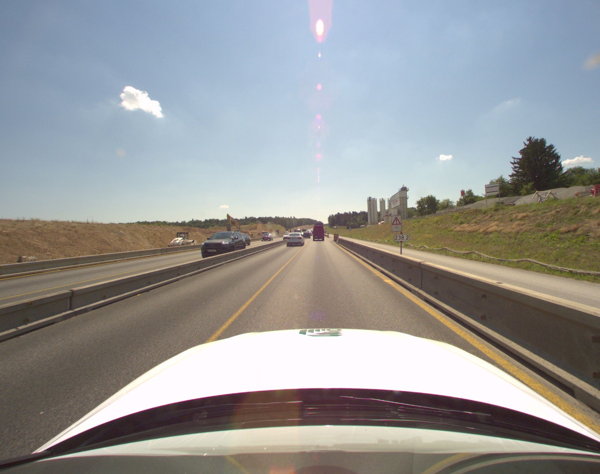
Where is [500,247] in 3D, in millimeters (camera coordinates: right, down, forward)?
(13194, 696, 16288)

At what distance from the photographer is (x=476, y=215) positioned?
25.3 metres

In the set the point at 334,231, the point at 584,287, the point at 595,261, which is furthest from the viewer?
the point at 334,231

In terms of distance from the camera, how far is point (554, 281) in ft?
23.4

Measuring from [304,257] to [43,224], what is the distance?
1926 inches

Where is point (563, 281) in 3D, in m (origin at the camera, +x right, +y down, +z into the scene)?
(7.60, 1.28, 7.05)

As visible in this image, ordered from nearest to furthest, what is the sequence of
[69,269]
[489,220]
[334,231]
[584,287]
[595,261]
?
[584,287] → [595,261] → [69,269] → [489,220] → [334,231]

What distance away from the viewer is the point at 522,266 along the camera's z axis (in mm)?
10279

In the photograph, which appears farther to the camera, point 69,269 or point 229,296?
point 69,269

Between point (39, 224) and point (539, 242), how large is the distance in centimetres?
6062

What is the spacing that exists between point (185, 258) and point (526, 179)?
92.8 meters

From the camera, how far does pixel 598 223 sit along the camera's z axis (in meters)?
12.5

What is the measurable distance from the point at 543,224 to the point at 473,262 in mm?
9063

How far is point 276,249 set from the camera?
2358 centimetres

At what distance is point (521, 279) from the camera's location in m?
7.52

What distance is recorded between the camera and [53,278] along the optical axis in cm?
1026

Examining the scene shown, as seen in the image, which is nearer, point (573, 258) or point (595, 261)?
point (595, 261)

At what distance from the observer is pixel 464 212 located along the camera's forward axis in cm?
2799

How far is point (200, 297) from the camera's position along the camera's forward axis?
6.47 metres

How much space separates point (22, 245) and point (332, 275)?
45.1 meters

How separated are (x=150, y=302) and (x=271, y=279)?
3.51 m

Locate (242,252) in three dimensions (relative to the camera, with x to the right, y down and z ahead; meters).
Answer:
(-3.48, 0.93, 16.40)

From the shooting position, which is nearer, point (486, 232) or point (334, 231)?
point (486, 232)
